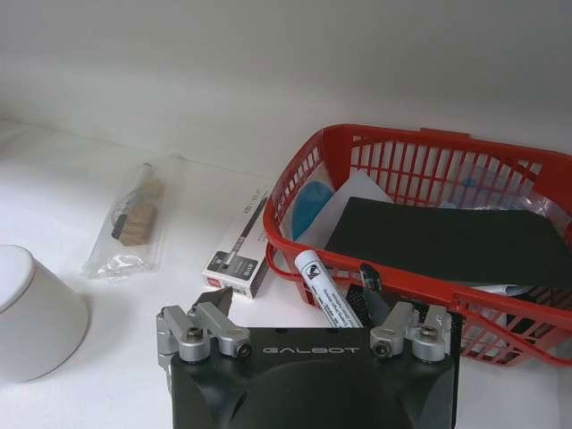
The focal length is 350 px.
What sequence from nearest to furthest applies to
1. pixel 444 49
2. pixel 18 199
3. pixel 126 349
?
pixel 444 49
pixel 126 349
pixel 18 199

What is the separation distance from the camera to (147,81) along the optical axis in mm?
463

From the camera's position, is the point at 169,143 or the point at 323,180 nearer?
the point at 323,180

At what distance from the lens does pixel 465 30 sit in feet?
0.897

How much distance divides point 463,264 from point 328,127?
181 mm

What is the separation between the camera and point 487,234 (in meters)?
0.298

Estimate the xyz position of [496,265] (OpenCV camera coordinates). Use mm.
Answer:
(162, 36, 261)

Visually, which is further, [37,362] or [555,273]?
[37,362]

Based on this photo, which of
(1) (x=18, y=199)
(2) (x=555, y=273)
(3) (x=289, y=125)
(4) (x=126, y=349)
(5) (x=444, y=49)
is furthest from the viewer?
(1) (x=18, y=199)

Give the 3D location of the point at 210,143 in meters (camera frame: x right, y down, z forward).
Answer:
(-0.100, -0.105, 0.493)

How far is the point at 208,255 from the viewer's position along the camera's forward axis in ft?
1.330

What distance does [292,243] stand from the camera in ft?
0.850

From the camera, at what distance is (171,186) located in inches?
19.66

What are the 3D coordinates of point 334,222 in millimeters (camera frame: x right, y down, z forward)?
(53, 5, 351)

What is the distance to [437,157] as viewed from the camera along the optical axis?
1.135 feet

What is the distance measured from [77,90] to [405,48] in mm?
492

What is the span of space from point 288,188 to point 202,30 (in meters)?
0.206

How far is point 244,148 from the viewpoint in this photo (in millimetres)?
470

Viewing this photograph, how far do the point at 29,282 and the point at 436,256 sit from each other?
0.335 metres

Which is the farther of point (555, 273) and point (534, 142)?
point (534, 142)

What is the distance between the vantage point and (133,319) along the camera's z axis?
1.166 feet

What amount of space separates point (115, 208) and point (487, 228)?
0.435m

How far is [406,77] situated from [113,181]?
425mm
